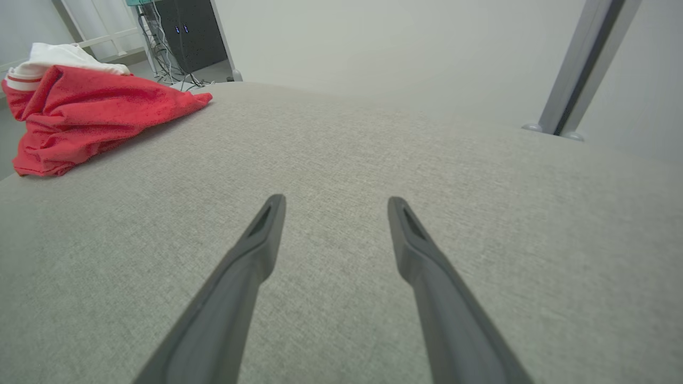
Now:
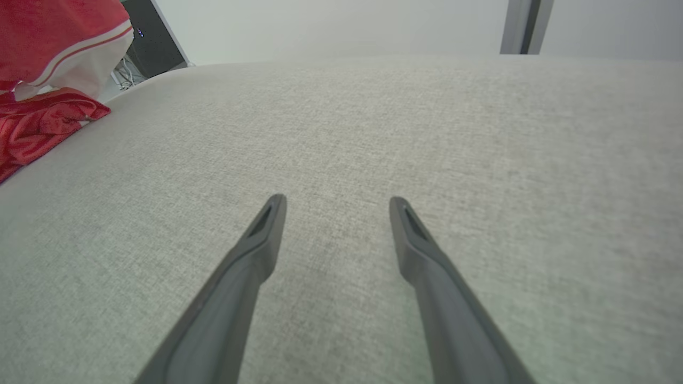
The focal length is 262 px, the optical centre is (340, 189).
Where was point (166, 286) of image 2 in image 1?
[286, 317]
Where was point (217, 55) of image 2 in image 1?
[264, 67]
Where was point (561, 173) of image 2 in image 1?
[624, 275]
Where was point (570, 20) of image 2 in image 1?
[609, 104]
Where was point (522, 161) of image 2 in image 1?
[592, 257]
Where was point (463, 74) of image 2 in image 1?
[529, 156]
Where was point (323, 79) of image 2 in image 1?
[396, 132]
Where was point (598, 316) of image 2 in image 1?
out of view
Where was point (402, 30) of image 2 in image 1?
[449, 81]
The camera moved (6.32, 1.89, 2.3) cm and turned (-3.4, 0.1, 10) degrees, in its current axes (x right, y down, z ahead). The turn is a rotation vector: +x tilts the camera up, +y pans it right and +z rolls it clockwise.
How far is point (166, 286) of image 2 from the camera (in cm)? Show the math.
Match in image 1: (286, 317)
Lens distortion: small
Corrected for the turn = (286, 317) rotated by (3.4, -0.1, -10) degrees = (308, 306)
Shift in x = 308 - 166 = 142 px
Pixels from centre = 308 - 340 = -32 px
Depth = (focal length × move right - pixels from centre × move ahead) / shift = (262 × 6.32 - (-32) × 2.3) / 142 = (1655.84 - (-73.6)) / 142 = 1729.44 / 142 = 12.2 cm
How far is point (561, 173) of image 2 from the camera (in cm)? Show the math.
Match in image 1: (624, 275)
Lens distortion: too large to triangulate
Depth ≈ 11.7 cm
